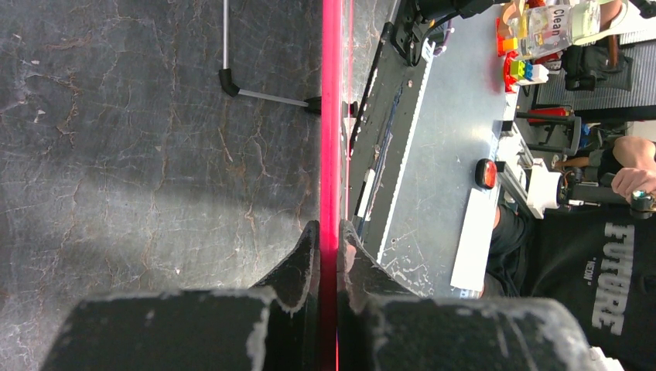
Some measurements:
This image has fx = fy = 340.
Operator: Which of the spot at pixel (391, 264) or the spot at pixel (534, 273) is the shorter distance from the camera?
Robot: spot at pixel (391, 264)
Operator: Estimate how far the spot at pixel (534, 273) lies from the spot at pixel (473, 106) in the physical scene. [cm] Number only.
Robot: 65.8
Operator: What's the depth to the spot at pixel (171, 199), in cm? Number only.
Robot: 27.9
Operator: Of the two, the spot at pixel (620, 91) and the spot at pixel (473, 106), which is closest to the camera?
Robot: spot at pixel (473, 106)
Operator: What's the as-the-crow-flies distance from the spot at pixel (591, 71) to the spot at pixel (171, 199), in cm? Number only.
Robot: 430.6
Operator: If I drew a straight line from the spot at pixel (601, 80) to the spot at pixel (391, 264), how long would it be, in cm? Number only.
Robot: 422.6
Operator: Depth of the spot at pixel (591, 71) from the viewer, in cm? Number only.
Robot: 336.6
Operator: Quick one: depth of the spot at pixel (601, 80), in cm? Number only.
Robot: 349.5
